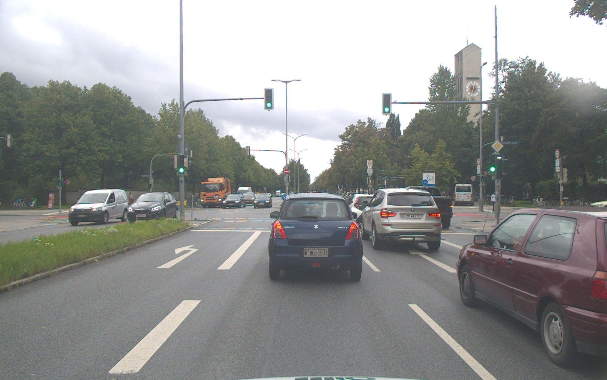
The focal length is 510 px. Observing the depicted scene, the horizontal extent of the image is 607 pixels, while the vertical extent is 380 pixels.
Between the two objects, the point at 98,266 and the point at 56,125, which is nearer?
the point at 98,266

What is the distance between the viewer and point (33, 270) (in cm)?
859

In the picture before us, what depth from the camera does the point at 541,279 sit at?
5.03m

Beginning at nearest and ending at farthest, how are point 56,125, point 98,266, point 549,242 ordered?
point 549,242 → point 98,266 → point 56,125

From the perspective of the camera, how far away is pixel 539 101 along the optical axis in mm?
58726

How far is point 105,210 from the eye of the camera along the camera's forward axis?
27.3 metres

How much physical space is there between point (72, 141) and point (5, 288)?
56044 mm

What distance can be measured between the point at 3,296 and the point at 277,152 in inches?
1819

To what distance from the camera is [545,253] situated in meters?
5.46

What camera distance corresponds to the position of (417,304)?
7046 millimetres

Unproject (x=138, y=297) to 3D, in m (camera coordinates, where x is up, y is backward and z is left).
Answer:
(-1.52, -7.39, 2.46)

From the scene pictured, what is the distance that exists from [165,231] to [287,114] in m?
37.6

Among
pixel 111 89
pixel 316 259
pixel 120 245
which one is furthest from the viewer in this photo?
pixel 111 89

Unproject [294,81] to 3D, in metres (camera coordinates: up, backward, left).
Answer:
(10.46, -53.44, 1.49)

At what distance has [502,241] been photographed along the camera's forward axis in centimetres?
632

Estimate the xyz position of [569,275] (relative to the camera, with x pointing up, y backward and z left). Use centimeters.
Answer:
(-77, -467, -239)

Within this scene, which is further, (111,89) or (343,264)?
(111,89)

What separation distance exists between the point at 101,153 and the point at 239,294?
58785mm

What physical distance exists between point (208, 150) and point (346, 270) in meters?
61.1

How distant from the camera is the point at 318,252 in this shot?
853 centimetres

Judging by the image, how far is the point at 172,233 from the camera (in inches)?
698

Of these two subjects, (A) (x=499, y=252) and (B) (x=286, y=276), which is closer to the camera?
(A) (x=499, y=252)

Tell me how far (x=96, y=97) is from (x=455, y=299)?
63.5 meters
